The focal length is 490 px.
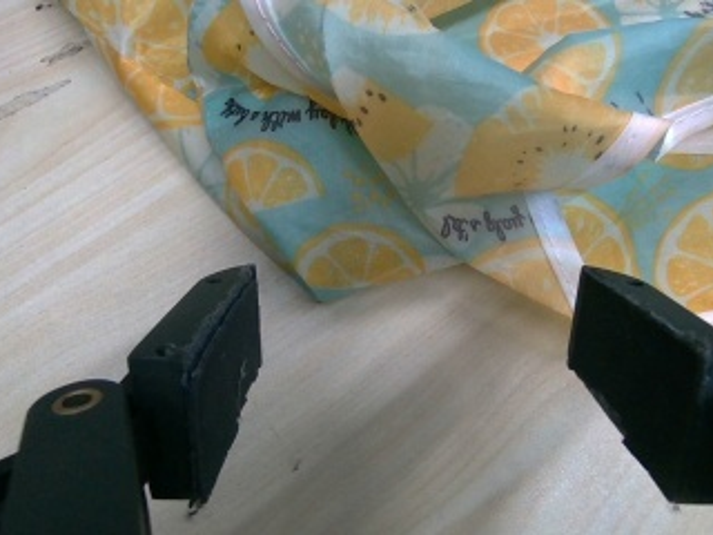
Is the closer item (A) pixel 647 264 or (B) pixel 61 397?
(B) pixel 61 397

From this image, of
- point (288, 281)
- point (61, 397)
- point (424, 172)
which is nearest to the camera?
point (61, 397)

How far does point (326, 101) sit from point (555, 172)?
58 millimetres

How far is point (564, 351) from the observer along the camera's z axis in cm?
13.8

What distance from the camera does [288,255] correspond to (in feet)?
0.427

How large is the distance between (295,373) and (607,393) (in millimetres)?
79

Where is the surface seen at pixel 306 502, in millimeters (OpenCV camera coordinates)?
(-13, 60, 124)

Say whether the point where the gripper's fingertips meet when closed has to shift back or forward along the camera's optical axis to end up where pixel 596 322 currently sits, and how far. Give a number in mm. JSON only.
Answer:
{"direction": "back", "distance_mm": 24}

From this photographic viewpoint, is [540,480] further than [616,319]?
Yes

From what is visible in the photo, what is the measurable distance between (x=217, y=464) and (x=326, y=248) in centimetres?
6.6

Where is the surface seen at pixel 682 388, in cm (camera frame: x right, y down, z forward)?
(4.7, 1.8, 6.8)

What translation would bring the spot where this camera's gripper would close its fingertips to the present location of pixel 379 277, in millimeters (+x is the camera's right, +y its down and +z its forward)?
(-7, -5, 22)

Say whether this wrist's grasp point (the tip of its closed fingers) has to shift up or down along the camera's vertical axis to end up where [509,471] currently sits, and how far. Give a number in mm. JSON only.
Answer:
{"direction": "down", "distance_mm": 47}

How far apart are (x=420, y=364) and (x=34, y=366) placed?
0.105 metres

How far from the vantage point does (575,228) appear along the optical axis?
13.0cm

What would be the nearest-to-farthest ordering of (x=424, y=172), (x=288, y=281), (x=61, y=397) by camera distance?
1. (x=61, y=397)
2. (x=424, y=172)
3. (x=288, y=281)

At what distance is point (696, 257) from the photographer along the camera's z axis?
0.444 feet

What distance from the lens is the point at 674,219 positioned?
134 millimetres

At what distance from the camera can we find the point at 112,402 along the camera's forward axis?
65 millimetres

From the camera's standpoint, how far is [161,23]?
153 millimetres

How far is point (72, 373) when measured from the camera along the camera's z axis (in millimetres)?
133

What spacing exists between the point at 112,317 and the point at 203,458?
0.276ft

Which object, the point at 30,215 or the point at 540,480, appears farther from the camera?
the point at 30,215

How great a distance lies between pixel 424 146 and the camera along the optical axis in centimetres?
11.1

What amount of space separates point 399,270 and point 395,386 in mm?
32

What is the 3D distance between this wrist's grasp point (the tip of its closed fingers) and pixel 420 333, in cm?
2.9

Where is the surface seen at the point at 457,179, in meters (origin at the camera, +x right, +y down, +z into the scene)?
(0.024, -0.021, 0.114)
